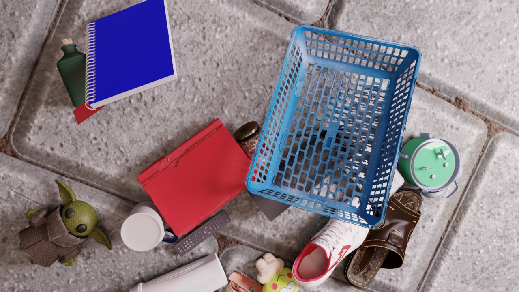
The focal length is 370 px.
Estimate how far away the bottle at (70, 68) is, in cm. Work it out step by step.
Opposite edges: (71, 38), (71, 100)
Real size parallel to the image plane ≈ 12.2 cm
Apparent size = 100 - 38 = 62 px
Depth = focal length · real size / apparent size = 370 · 12.2 / 62 = 72.8 cm
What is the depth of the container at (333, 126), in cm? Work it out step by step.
Opposite edges: (351, 33), (311, 211)
Real size parallel to the image plane ≈ 36.2 cm
Apparent size = √((351 - 311)² + (211 - 33)²) = 182 px
Depth = focal length · real size / apparent size = 370 · 36.2 / 182 = 73.6 cm
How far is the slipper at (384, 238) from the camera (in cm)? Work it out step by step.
Opposite edges: (419, 193), (354, 286)
Real size parallel to the image plane ≈ 26.2 cm
Apparent size = √((419 - 354)² + (286 - 193)²) = 113 px
Depth = focal length · real size / apparent size = 370 · 26.2 / 113 = 85.8 cm
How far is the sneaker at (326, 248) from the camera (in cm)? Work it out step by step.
Opposite edges: (354, 224), (298, 283)
Real size parallel to the image plane ≈ 17.8 cm
Apparent size = √((354 - 298)² + (283 - 224)²) = 81 px
Depth = focal length · real size / apparent size = 370 · 17.8 / 81 = 81.3 cm
